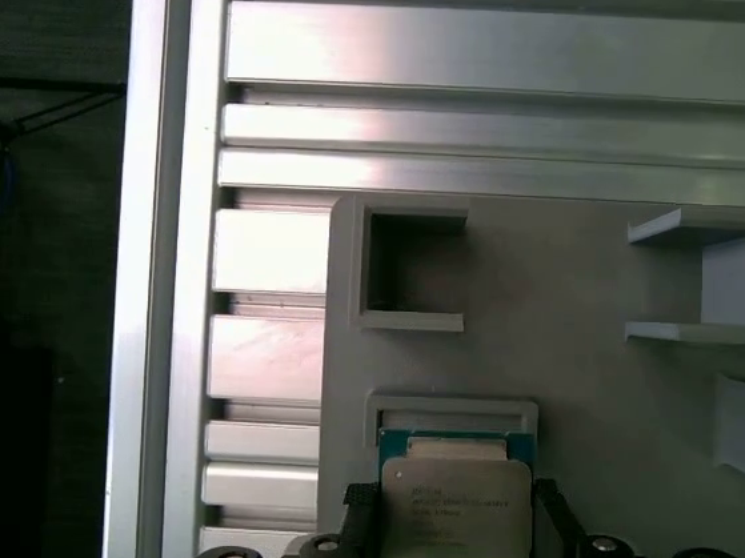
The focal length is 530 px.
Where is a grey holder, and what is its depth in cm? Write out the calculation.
Location: (743, 253)
Edge pixels: (706, 342), (710, 210)
Apparent span = sqrt((710 - 706)^2 + (342 - 210)^2) = 132 px
Actual span ≈ 3.8 cm
Distance from the camera = focal length * actual span / apparent span = 530 * 3.8 / 132 = 15.3 cm
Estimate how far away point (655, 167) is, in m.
0.198
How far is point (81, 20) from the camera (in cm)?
108.4
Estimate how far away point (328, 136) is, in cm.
20.0
